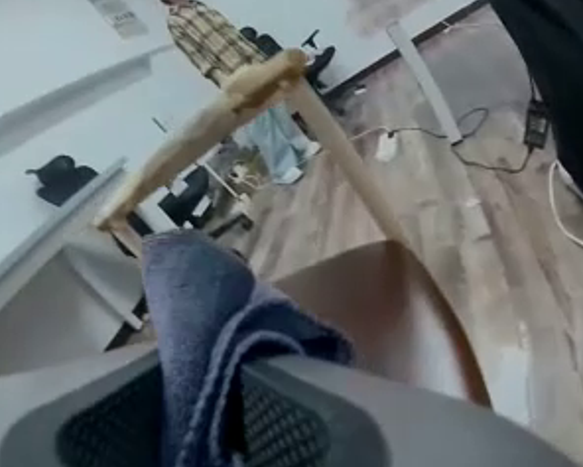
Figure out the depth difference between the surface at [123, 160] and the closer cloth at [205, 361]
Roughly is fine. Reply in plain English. The difference in camera distance, the surface at [123, 160] minus the cloth at [205, 361], is 0.7 m.
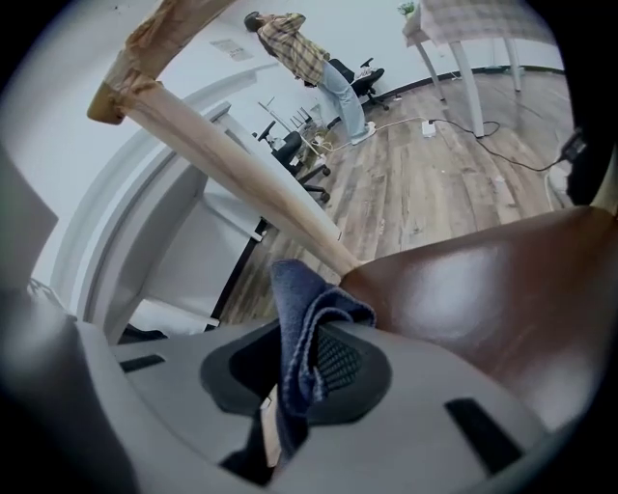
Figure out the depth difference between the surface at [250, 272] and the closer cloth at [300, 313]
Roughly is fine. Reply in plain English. The difference in camera distance, the surface at [250, 272] minus the cloth at [300, 313], is 1.2 m.
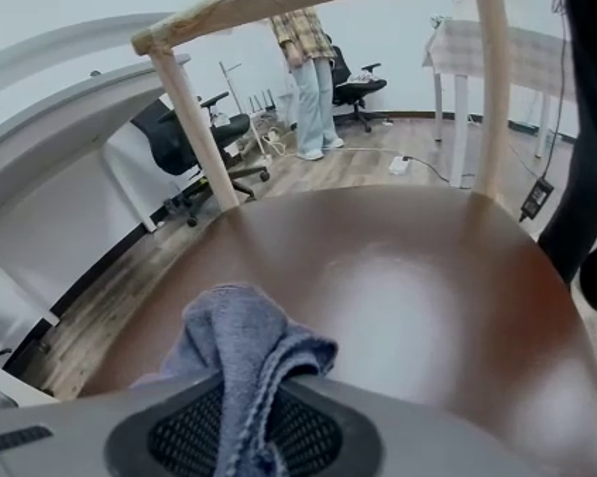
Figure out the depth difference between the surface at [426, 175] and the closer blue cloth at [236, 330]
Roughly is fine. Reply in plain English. The difference in camera distance, the surface at [426, 175] minus the blue cloth at [236, 330], is 1.1 m.
